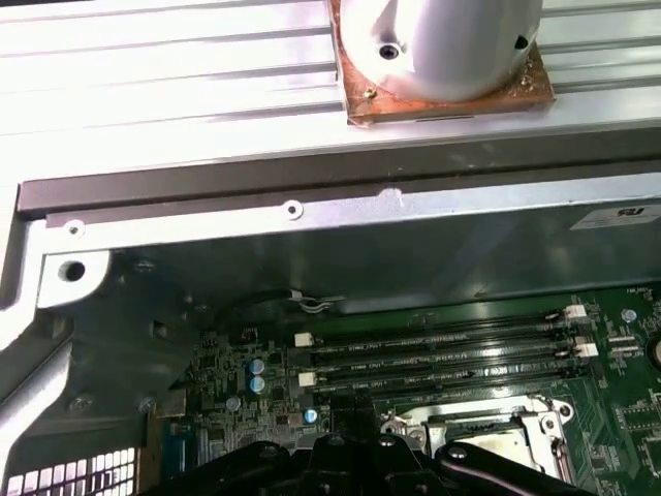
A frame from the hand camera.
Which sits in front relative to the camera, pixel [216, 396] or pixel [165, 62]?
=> Pixel [216, 396].
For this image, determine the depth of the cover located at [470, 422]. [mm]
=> About 212mm.
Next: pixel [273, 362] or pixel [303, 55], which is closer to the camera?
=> Pixel [273, 362].
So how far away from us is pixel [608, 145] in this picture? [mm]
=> About 98mm.
